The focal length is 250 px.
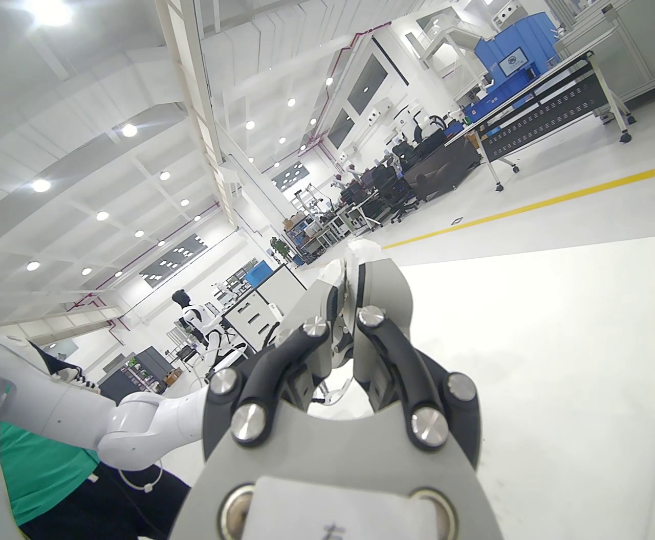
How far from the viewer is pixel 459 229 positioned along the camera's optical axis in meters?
2.475

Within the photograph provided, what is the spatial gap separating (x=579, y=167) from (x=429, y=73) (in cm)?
415.1

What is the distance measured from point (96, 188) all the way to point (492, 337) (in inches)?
189.59

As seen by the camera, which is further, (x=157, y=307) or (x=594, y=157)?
(x=157, y=307)

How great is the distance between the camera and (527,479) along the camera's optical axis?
206 millimetres

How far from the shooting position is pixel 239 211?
244.95 inches

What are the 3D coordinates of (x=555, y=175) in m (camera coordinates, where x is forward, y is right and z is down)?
(1.959, 1.865, -0.661)

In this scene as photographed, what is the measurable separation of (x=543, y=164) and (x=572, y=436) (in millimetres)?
2933

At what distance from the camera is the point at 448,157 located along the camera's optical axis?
3774 millimetres

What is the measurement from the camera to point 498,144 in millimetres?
2297

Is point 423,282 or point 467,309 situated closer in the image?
point 467,309

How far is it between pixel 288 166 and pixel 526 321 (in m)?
6.559

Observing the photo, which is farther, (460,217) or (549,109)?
(460,217)

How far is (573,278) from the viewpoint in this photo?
345mm

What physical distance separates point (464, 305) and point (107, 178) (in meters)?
4.684

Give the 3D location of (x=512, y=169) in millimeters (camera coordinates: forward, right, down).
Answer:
(2610, 1967, -927)

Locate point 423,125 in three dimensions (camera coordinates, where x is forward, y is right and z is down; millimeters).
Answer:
(3810, 1444, -2040)

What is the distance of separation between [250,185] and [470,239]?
4.506m

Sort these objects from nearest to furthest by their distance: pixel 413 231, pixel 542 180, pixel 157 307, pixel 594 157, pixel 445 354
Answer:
pixel 445 354 < pixel 594 157 < pixel 542 180 < pixel 413 231 < pixel 157 307

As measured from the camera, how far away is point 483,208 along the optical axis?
2456 mm

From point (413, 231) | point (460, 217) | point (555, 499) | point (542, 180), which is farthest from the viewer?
point (413, 231)

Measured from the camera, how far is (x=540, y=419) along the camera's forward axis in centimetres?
24.0

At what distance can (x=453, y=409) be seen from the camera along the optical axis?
66 mm
